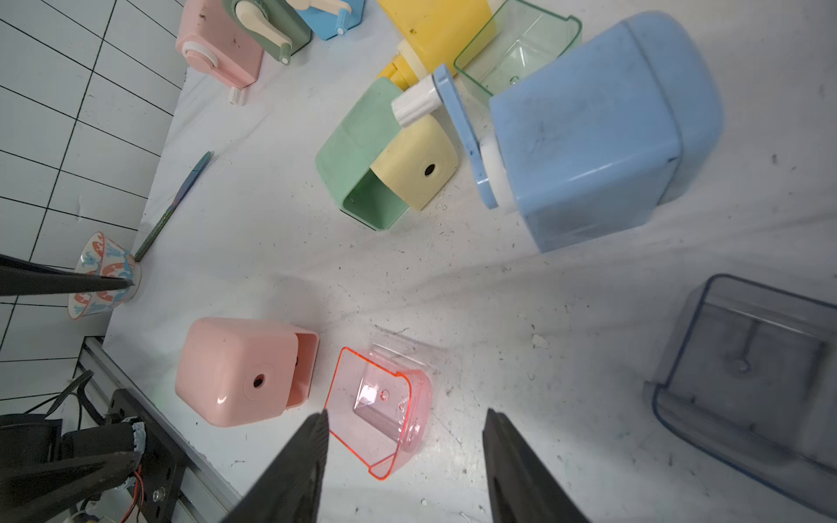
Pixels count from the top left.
Does aligning the hand with the pink pencil sharpener at (245, 371) involve moving right?
A: Yes B: No
B
The gripper must shift which way to line up with the light blue sharpener at (608, 126), left or right?
A: right B: left
A
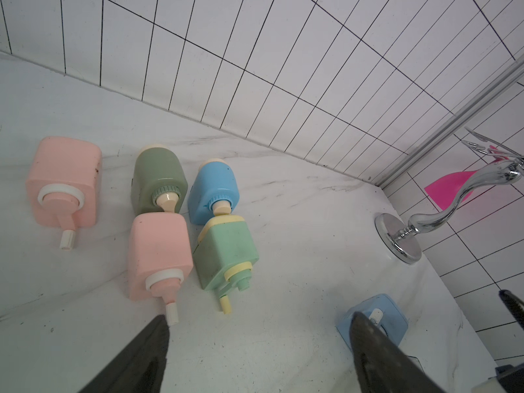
Does aligning the hand with the pink sharpener at (65, 171) involve moving right?
A: No B: Yes
A
The gripper must shift which way to line up with the bright blue sharpener at (393, 322), left or right?
A: left B: right
B
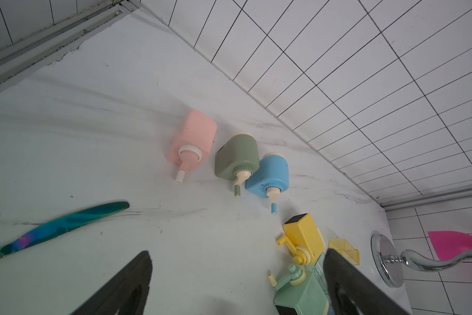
Does aligning the hand with the pink soap dispenser involve moving right?
A: No B: Yes
A
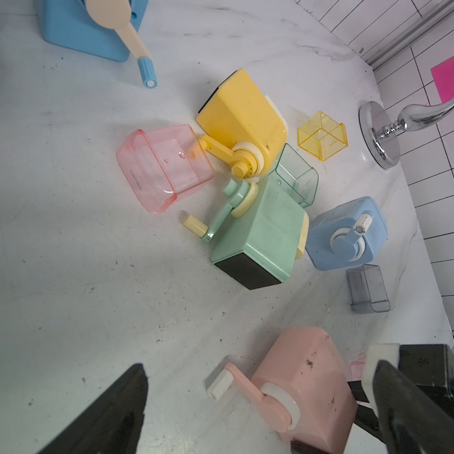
Does aligning the hand with the pale blue sharpener at (344, 243) involve moving right?
A: No B: Yes
B
